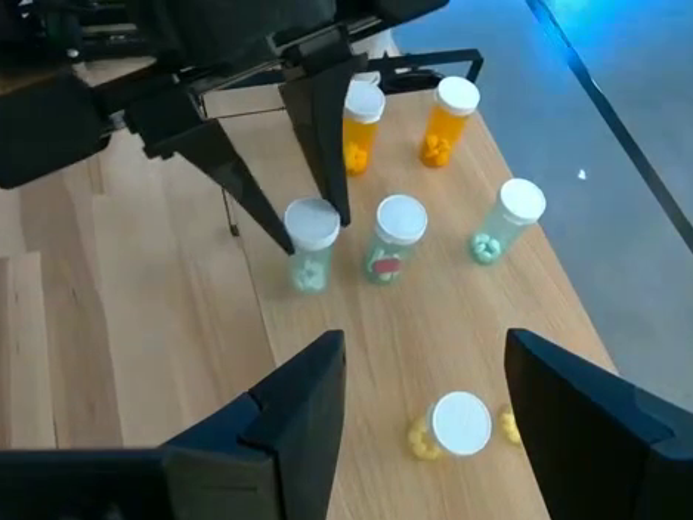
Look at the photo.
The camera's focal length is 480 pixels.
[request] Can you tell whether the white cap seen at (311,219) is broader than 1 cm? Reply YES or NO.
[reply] YES
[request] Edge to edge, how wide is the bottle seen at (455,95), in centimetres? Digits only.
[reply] 2.3
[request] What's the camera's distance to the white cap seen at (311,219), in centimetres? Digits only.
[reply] 22.6
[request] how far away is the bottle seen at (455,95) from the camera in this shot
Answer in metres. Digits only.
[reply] 0.291
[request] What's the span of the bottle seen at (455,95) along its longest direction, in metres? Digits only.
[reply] 0.062
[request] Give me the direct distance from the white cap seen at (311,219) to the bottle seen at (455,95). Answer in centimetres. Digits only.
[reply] 13.0
